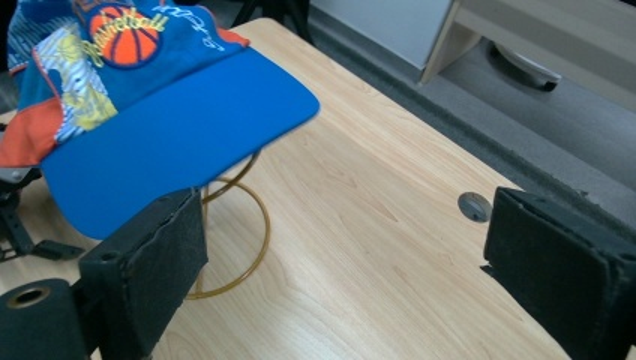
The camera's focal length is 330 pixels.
The 3D distance between point x=432, y=80 and the brim @ x=180, y=141 comes to 168.2 centimetres.
Looking through the camera, the brim @ x=180, y=141 is about 14.9 centimetres away.
The camera is separated from the small round grommet @ x=474, y=206 by 45.4 centimetres.
Point x=432, y=80 sits 162.8 centimetres from the camera.
The segment joining point x=488, y=138 and the small round grommet @ x=474, y=206 has a length of 112.4 centimetres.
As far as I can tell, point x=405, y=116 is 54.9 centimetres from the camera.
